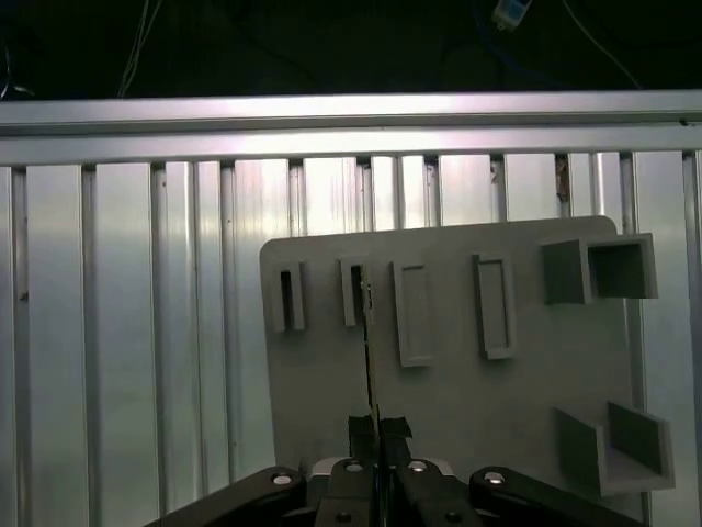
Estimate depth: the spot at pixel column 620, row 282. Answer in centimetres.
23.4 centimetres
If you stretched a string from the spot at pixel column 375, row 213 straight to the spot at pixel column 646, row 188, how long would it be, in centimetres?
16.5 centimetres
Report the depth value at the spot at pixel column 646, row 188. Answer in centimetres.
25.8 centimetres
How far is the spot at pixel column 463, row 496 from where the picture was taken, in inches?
3.8 inches
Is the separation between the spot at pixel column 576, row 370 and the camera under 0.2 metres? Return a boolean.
False
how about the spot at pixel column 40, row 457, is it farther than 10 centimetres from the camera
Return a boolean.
True
